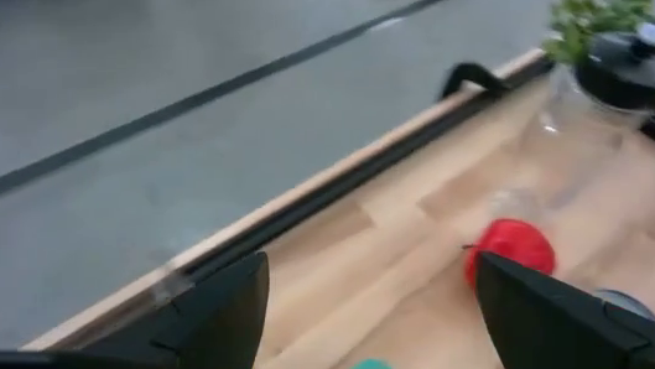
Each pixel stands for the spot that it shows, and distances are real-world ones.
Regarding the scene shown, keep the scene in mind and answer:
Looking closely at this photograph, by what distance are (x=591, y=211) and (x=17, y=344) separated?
1432 millimetres

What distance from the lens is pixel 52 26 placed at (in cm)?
200.4

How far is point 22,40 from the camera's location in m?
1.931

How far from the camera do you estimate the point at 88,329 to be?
344mm

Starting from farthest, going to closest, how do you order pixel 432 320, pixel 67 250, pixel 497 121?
pixel 67 250 → pixel 497 121 → pixel 432 320

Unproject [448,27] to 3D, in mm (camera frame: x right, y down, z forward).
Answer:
(651, -839, 2148)

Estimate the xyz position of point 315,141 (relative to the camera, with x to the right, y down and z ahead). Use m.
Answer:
(-0.049, -0.172, 1.631)

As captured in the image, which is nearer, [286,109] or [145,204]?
[145,204]

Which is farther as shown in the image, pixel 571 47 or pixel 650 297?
pixel 571 47

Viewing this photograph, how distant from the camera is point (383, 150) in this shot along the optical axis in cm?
47.9

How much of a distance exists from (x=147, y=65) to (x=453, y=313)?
188.4cm

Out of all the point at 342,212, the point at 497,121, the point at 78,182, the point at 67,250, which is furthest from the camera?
the point at 78,182

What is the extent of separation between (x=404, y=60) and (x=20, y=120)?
1681 millimetres

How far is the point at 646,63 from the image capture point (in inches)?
10.99

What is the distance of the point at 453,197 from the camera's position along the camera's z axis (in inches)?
18.09

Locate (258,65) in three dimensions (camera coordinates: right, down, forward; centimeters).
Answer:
(-32.3, -55.7, 189.7)

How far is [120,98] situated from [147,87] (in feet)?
0.400

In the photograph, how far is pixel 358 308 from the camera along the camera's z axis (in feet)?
1.246

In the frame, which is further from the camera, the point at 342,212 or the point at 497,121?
the point at 497,121

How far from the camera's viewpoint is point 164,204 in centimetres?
142.8

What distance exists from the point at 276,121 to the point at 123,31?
0.985 metres

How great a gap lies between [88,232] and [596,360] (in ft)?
5.085

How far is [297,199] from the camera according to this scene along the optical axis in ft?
1.421
